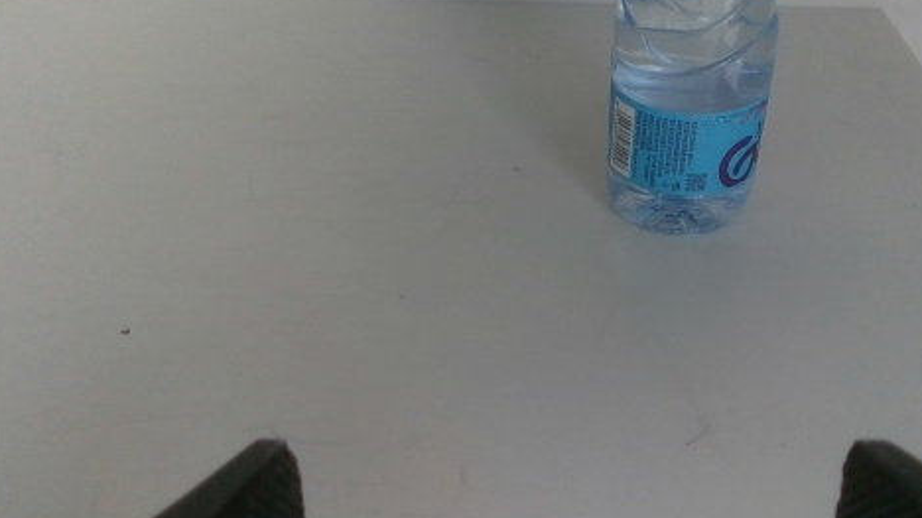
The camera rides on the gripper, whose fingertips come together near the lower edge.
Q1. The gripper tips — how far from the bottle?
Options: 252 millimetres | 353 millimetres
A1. 252 millimetres

